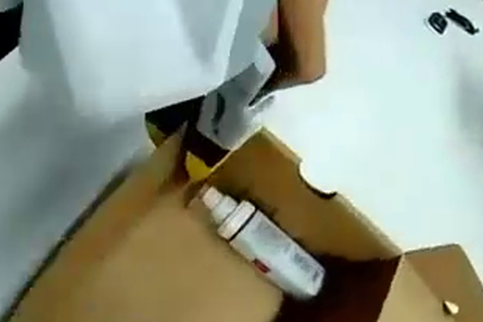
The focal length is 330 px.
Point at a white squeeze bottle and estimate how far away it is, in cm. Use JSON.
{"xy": [246, 227], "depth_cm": 24.1}
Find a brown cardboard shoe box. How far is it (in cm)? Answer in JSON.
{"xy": [147, 272], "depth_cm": 22.9}
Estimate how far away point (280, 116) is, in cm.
32.1
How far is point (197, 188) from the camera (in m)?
0.264
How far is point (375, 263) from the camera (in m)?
0.217
